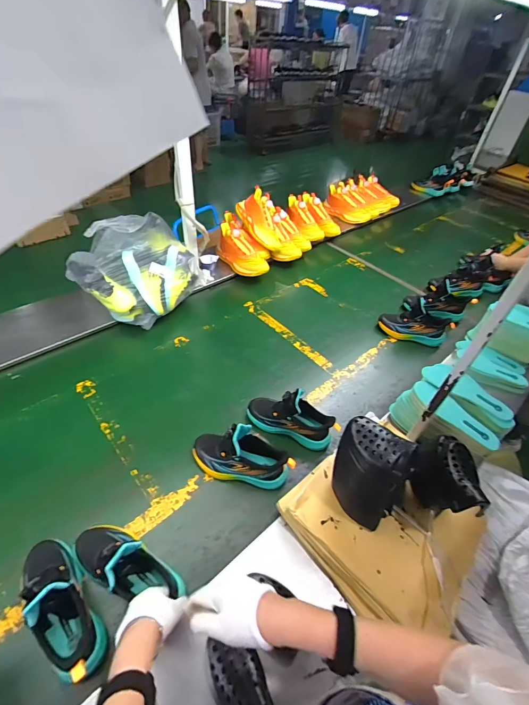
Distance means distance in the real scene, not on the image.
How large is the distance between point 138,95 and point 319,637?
521mm

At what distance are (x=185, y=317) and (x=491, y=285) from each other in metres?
1.145

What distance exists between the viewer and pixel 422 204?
75.37 inches

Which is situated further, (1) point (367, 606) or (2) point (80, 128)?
(1) point (367, 606)

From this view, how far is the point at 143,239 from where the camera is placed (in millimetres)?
1052

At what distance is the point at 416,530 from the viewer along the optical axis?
2.080ft

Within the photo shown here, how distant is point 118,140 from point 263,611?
0.486m

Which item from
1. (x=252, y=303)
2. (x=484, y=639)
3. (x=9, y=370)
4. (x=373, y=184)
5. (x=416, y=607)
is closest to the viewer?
(x=416, y=607)

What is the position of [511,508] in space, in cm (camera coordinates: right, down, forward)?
(61.1, 38.6, 83.1)

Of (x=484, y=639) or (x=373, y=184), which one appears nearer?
(x=484, y=639)

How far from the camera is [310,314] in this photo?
1.249 m

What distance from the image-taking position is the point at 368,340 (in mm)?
1144

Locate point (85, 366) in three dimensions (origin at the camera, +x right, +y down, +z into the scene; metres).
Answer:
(-0.502, 0.038, 0.944)

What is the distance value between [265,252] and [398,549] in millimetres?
1062

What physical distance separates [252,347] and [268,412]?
0.287m

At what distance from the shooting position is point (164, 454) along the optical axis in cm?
78.1

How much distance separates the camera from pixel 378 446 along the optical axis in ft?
1.832

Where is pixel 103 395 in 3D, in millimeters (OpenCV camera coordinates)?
(-422, 113, 886)

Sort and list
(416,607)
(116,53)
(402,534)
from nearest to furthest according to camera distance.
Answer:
(116,53), (416,607), (402,534)

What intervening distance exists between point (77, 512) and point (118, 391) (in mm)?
307

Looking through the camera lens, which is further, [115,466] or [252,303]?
[252,303]

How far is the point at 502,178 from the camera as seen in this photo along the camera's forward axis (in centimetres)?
213.5

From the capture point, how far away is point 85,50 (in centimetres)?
18.8
